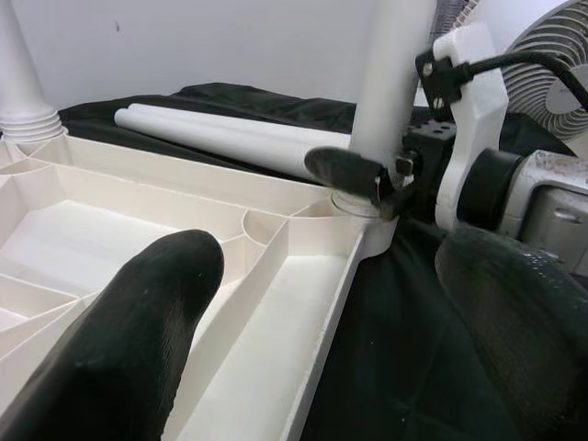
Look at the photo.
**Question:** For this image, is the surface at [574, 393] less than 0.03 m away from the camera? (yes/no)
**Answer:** no

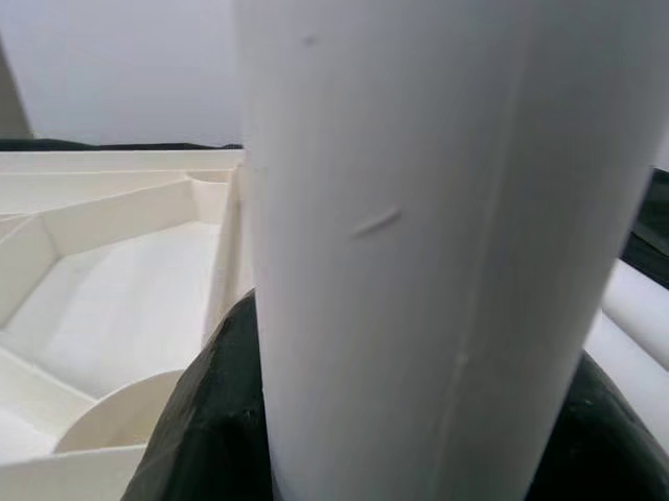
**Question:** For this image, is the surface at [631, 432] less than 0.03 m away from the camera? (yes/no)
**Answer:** no

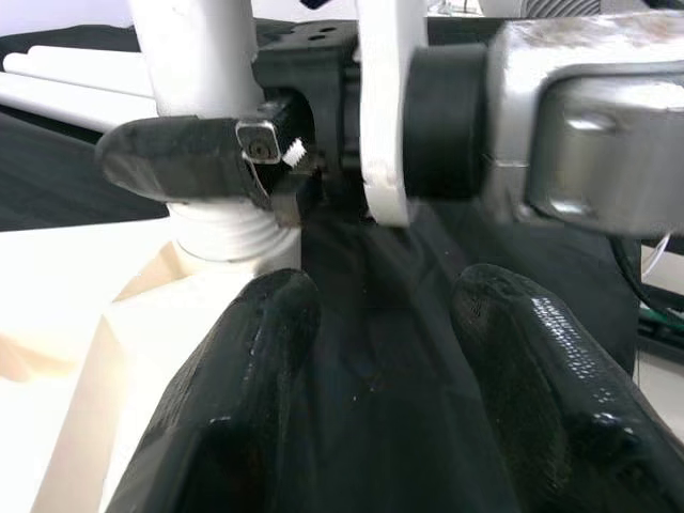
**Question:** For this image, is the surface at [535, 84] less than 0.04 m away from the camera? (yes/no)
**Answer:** no

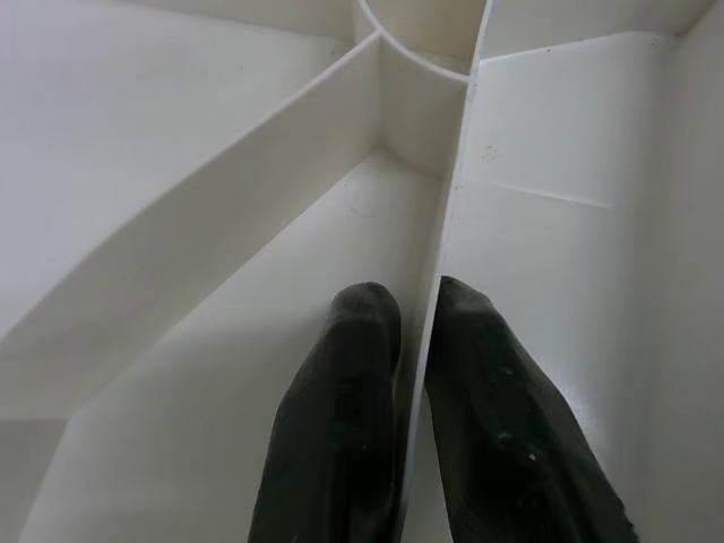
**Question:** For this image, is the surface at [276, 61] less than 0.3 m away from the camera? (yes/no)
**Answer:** yes

